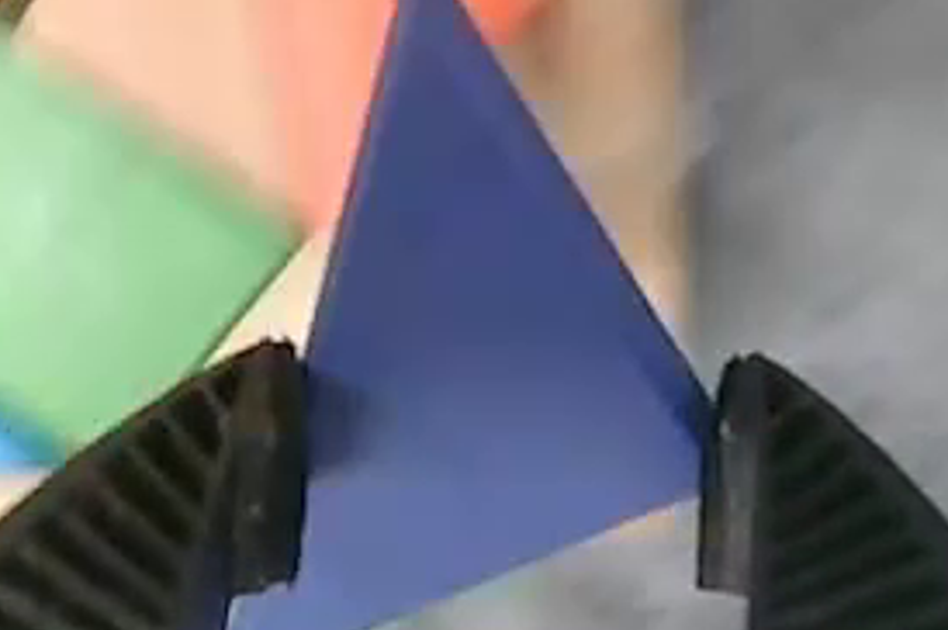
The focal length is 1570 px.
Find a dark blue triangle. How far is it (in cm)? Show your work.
Position in the image: (503, 406)
Endpoints: (315, 313), (709, 419)
Apparent size = sqrt((709 - 315)**2 + (419 - 313)**2) = 408 px
True size ~ 3.2 cm
Distance = focal length * true size / apparent size = 1570 * 3.2 / 408 = 12.3 cm
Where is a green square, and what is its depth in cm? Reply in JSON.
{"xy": [50, 250], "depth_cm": 15.2}
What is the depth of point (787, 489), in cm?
10.9
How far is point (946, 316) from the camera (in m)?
0.164
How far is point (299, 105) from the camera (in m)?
0.146
